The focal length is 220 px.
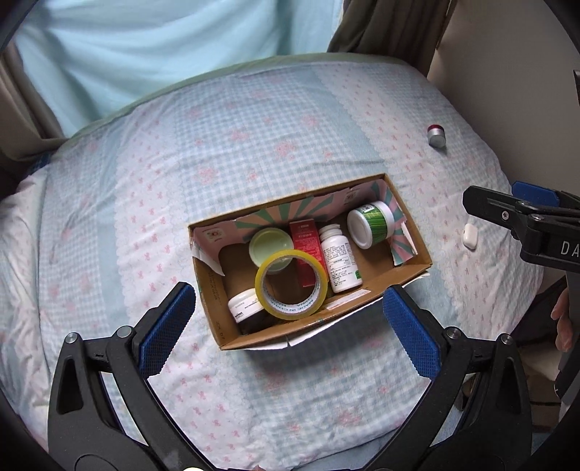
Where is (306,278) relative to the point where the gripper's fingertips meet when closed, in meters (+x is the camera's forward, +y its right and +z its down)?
(0.191, 0.025, 0.047)

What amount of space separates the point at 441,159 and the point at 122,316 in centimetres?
81.0

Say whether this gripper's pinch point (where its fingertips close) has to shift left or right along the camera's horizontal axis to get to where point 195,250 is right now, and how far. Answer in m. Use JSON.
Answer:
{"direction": "left", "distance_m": 0.123}

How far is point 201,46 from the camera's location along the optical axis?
1.998ft

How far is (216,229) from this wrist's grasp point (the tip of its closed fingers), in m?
0.210

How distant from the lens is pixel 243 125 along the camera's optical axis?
46.9cm

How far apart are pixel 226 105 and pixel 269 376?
591 millimetres

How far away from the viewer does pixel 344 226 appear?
390 millimetres

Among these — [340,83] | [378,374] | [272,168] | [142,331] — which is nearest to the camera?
[142,331]

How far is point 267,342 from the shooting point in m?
0.237

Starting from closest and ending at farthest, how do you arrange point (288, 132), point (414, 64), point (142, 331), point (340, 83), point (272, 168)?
1. point (142, 331)
2. point (272, 168)
3. point (288, 132)
4. point (340, 83)
5. point (414, 64)

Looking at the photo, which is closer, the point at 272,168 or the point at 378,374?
the point at 378,374

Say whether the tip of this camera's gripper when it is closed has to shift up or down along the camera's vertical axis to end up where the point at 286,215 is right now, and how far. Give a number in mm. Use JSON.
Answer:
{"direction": "up", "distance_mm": 45}

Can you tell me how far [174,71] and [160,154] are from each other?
1.740 feet

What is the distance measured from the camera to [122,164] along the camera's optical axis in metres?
0.423

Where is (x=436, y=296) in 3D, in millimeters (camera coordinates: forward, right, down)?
(348, 284, 144)

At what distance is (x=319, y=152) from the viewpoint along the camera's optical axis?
448mm

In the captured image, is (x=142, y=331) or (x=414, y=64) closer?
(x=142, y=331)

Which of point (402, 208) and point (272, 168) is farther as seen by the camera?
point (272, 168)

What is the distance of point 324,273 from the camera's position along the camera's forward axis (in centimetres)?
28.2

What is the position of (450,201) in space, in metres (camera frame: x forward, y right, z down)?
(0.430, 0.382, -0.049)

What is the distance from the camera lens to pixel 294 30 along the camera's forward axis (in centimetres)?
67.7

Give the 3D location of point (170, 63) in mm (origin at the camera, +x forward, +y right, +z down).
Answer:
(617, -469, -624)

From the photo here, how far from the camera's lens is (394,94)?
55.4 centimetres

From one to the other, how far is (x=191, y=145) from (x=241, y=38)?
1.935 ft

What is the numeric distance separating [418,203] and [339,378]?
0.378 metres

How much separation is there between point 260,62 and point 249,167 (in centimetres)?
43.0
